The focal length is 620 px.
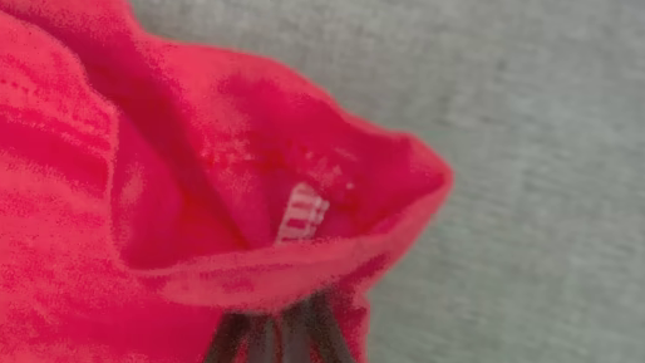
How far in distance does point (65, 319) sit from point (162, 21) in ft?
0.205

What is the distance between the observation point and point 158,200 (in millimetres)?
113

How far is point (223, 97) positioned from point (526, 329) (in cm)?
7.3

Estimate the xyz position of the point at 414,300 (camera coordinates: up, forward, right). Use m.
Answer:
(-0.023, 0.119, 0.018)

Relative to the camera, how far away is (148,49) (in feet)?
0.390

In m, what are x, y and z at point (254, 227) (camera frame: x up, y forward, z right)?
(-0.009, 0.117, -0.013)

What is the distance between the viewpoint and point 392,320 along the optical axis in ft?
0.388

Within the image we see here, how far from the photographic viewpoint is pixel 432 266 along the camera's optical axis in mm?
119

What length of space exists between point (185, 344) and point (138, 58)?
57 mm

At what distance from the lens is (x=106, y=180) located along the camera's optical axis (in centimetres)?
11.9

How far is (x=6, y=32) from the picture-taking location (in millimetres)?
119

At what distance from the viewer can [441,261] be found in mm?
119

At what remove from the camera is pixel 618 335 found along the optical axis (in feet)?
0.394

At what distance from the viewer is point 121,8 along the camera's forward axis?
0.394 ft

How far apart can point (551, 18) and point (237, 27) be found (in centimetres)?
5.9

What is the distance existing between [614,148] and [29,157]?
0.114 m

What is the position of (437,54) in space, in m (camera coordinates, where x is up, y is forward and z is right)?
(0.024, 0.122, 0.021)
